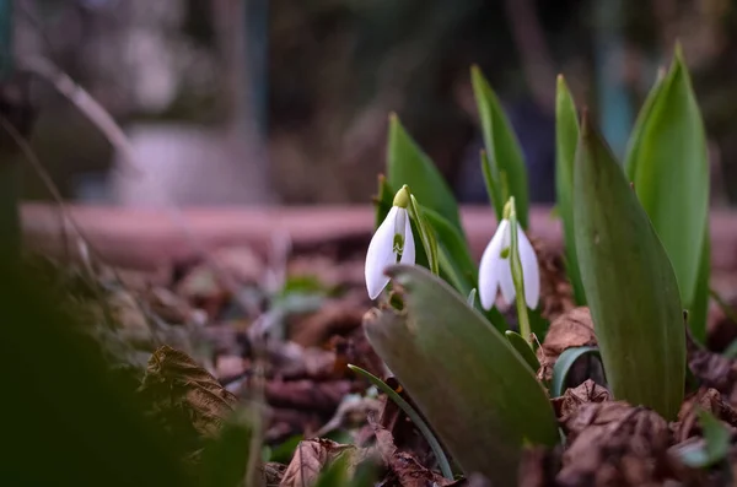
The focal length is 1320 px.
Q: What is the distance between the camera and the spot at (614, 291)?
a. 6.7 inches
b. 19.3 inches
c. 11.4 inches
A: c.
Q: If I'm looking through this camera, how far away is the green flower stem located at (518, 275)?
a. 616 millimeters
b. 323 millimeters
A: b.
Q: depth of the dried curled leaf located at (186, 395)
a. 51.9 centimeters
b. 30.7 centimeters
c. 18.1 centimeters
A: b.
